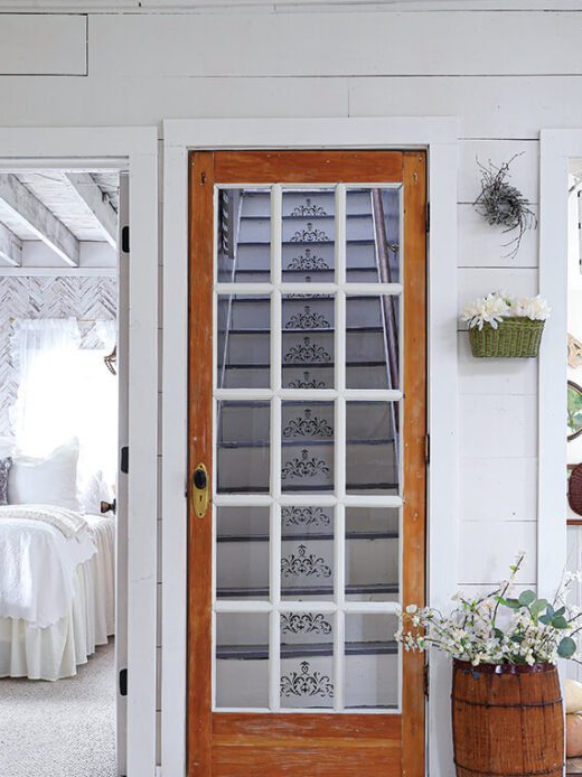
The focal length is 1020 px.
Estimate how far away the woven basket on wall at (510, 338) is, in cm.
335.9
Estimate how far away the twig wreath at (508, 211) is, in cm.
346.7
